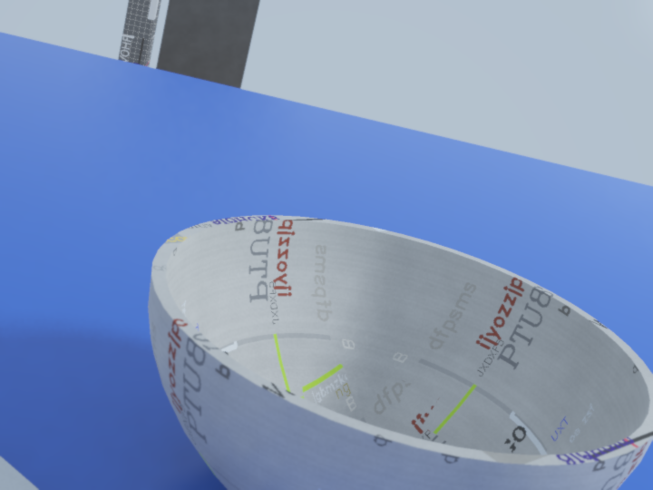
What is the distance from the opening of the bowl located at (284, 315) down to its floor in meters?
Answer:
0.063
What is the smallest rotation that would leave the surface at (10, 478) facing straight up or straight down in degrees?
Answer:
0
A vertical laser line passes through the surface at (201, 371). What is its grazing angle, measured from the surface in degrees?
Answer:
5
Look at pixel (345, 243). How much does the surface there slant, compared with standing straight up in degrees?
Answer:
5
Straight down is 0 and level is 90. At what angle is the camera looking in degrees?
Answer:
71
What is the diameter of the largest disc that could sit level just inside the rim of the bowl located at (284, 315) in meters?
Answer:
0.141
